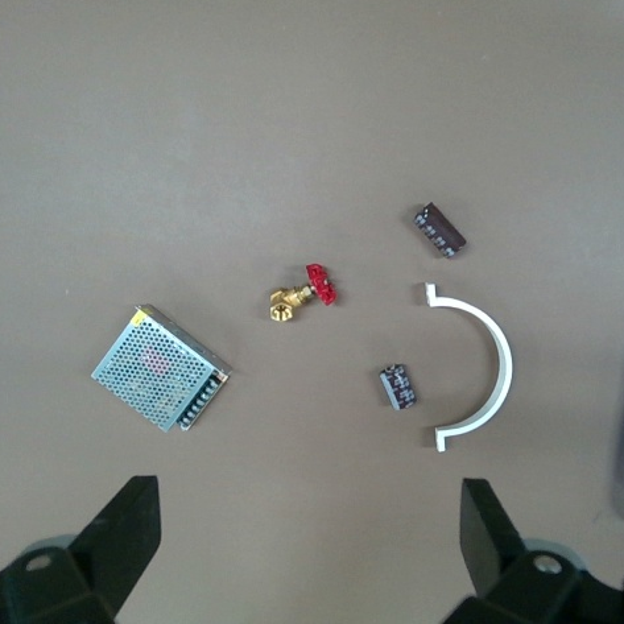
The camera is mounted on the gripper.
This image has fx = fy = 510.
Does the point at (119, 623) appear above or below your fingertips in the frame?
below

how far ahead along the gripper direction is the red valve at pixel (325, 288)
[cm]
40.6

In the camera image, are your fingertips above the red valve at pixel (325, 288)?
no

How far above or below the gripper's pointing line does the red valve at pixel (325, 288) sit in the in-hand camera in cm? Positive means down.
-5.4

